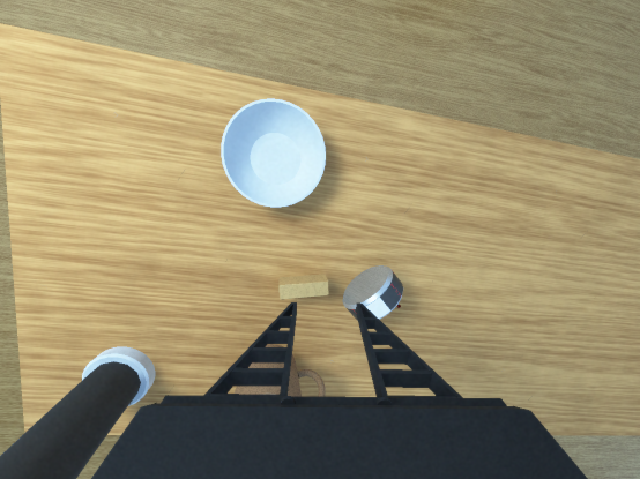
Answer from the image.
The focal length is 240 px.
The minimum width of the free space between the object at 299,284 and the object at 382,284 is 2.2 cm.
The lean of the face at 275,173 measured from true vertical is 90°.
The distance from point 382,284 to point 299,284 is 11.4 cm.
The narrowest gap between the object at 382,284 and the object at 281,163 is 14.7 cm.
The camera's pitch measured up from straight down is 13°.
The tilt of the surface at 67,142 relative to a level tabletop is 0°.
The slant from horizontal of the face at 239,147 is 45°.
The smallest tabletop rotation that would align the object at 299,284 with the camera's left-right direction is 2°.
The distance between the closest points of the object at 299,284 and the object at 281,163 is 10.8 cm.
